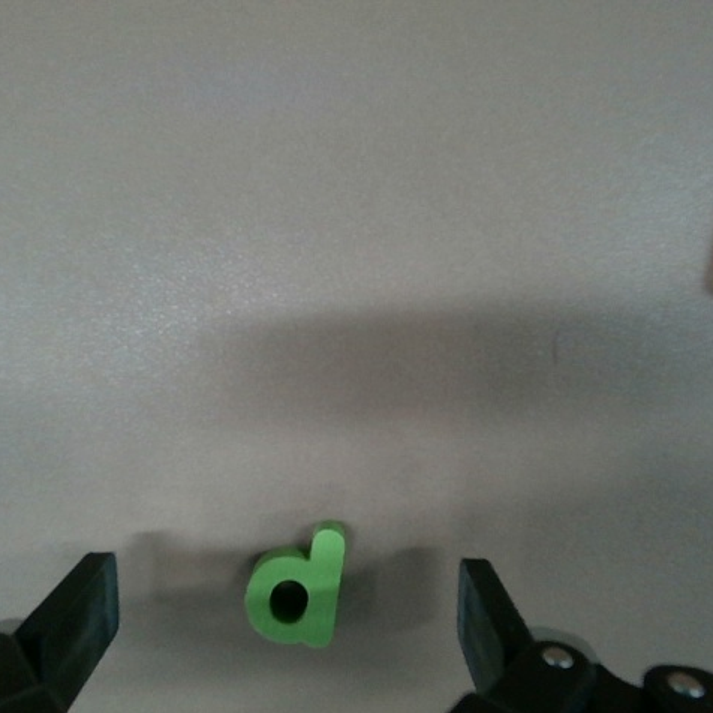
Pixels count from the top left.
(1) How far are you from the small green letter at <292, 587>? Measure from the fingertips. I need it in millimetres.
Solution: It's 4 millimetres.
